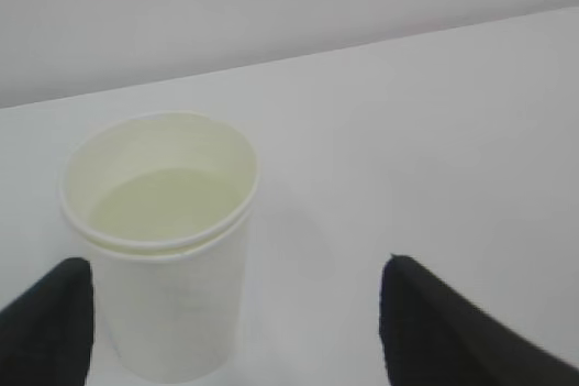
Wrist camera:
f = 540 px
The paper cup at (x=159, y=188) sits 4.2 inches from the gripper's fingertips.
